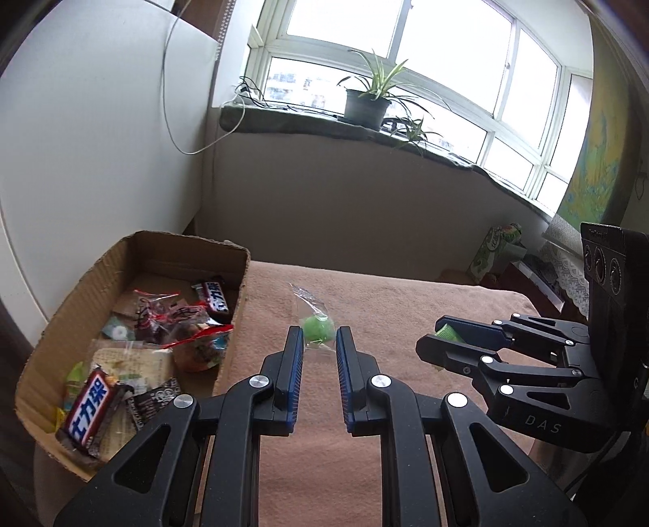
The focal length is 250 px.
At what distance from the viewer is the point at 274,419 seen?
2.65 inches

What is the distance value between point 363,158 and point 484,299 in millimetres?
509

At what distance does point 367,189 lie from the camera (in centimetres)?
73.6

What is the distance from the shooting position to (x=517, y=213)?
2.743 ft

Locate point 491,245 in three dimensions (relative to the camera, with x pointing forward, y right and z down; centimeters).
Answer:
(87.5, 73.3, -10.4)

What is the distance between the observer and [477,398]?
9.17 inches

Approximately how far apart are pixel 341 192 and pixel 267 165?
0.780ft

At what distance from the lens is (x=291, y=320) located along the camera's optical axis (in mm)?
281

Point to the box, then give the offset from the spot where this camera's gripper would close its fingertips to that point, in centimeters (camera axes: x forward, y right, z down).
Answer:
(134,247), offset (11.9, -23.3, -6.2)

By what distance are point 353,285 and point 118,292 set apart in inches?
12.54

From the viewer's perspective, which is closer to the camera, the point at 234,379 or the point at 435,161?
the point at 234,379

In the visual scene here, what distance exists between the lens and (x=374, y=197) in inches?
29.77

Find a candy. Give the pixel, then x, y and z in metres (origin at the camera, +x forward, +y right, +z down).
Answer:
(318, 326), at (0.124, 0.000, 0.029)

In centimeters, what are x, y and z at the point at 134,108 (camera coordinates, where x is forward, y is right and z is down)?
(23.4, -27.5, -24.0)

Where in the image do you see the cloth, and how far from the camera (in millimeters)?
(405, 304), 350 millimeters

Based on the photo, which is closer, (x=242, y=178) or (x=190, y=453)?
(x=190, y=453)

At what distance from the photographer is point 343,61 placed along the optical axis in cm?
102.6

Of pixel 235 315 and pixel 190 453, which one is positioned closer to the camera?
pixel 190 453

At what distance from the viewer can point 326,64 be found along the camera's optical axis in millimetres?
1043

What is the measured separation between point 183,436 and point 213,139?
732 mm
